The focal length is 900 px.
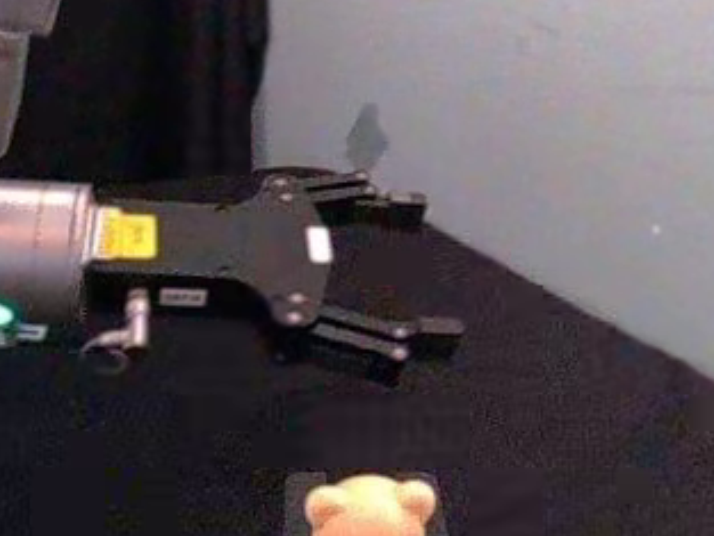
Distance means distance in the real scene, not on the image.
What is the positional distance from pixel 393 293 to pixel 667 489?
0.249 metres

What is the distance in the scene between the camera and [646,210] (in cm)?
58.2

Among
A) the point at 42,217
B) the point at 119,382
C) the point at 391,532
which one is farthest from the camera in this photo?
the point at 119,382

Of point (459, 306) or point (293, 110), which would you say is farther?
point (293, 110)

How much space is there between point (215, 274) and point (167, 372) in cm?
19.7

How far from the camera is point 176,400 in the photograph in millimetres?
503

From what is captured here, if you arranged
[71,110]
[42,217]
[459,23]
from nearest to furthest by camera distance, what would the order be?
1. [42,217]
2. [459,23]
3. [71,110]

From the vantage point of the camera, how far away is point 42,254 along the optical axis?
1.106 ft

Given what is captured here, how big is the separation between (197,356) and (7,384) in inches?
4.34

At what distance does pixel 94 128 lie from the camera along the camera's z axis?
3.169 feet

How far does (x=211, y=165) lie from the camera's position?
1008mm

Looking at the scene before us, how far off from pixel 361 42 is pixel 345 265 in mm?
246

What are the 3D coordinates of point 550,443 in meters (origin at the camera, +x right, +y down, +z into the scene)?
(0.102, 0.092, 0.486)

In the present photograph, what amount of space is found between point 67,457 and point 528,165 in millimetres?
388

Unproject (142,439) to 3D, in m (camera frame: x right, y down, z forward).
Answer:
(-0.112, 0.089, 0.469)

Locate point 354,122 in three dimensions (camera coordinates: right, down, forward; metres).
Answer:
(-0.003, -0.141, 0.860)

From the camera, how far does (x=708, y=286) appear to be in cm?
55.5

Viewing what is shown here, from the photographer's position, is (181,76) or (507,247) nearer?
(507,247)

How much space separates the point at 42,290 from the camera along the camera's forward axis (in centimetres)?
34.0

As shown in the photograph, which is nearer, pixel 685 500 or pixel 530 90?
pixel 685 500

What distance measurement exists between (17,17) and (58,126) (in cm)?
72.3

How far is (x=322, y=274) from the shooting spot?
1.181 ft

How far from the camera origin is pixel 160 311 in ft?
1.182
